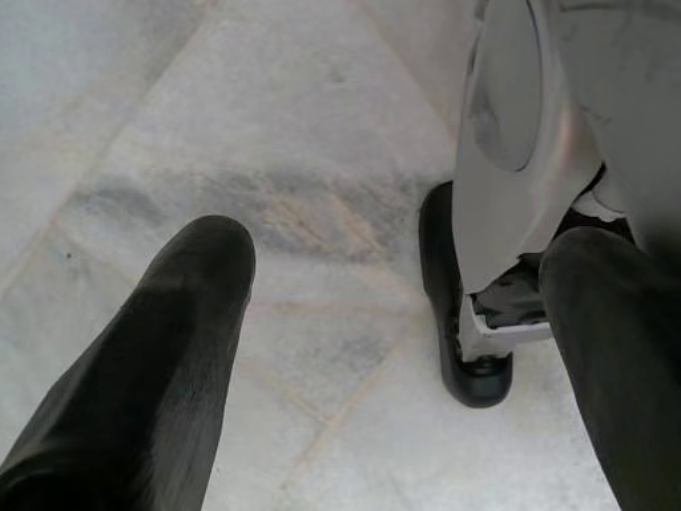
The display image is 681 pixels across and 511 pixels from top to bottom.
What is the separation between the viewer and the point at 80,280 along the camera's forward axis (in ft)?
1.725

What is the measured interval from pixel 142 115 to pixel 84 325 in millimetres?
209

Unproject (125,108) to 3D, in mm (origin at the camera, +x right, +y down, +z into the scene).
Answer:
(-204, -139, 512)

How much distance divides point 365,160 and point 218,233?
0.419 m

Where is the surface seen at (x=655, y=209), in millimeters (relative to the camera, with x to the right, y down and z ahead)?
(50, -7, 84)

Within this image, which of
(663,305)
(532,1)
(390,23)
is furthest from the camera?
(390,23)

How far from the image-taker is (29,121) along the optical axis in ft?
1.702

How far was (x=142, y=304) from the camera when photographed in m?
0.071

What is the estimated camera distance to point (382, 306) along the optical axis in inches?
20.17

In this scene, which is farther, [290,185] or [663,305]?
[290,185]

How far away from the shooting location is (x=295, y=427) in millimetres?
519

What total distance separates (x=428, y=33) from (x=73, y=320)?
432 mm

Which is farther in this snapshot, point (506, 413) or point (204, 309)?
point (506, 413)

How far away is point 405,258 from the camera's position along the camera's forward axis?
0.509 metres

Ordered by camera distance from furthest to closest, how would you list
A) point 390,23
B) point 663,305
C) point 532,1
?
1. point 390,23
2. point 532,1
3. point 663,305

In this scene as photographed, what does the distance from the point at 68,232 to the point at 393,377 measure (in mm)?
339

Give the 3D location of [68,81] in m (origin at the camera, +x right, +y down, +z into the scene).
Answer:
(-0.260, -0.165, 0.514)

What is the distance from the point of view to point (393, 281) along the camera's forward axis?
20.12 inches

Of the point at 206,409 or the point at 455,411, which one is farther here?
the point at 455,411

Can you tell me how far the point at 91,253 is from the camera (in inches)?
20.61

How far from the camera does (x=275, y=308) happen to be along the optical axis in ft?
1.699

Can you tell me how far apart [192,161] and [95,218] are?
0.108m

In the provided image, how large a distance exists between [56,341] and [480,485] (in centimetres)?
42.7
